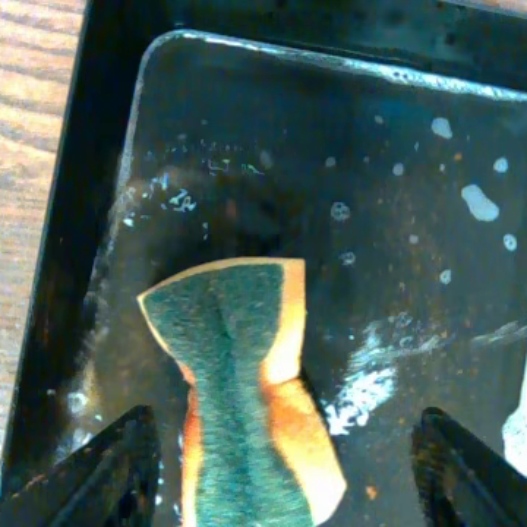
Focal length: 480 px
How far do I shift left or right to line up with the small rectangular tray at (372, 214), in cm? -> right by 3
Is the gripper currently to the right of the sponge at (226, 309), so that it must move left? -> Yes.
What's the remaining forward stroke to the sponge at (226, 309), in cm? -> 5
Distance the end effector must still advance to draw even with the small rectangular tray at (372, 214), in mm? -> 103
